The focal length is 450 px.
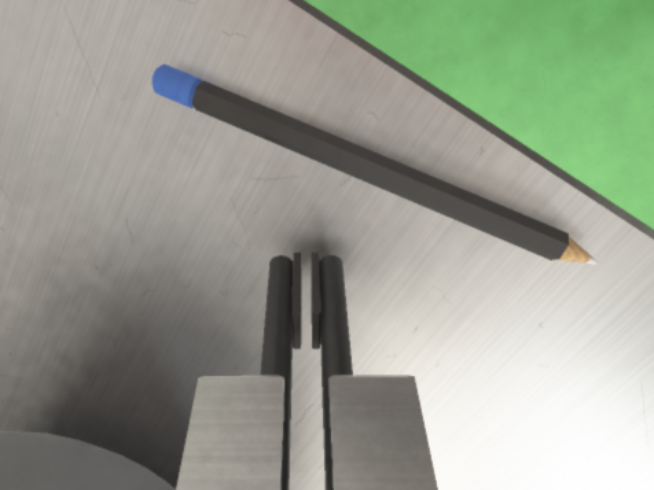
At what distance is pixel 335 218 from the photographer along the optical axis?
12.2cm

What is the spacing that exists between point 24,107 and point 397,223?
0.111 m

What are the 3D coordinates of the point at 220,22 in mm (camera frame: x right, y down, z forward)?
(-26, -55, 110)

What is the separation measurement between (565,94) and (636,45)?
121 millimetres

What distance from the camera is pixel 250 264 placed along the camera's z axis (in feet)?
0.429

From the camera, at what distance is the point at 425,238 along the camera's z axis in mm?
120

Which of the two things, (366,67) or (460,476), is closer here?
(366,67)

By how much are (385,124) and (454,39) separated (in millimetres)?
789

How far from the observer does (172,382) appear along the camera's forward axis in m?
0.150

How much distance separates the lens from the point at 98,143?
12.6cm

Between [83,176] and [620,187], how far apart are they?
3.045ft

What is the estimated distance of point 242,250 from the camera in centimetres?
13.0

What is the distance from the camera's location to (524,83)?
80.4 centimetres

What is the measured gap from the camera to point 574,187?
110 mm

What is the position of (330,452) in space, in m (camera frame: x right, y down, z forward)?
(0.000, 0.036, 0.079)

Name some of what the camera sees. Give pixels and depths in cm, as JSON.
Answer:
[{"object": "pencil", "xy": [368, 166], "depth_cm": 10.9}]

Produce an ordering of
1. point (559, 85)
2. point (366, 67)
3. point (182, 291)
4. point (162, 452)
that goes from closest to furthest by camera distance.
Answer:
1. point (366, 67)
2. point (182, 291)
3. point (162, 452)
4. point (559, 85)
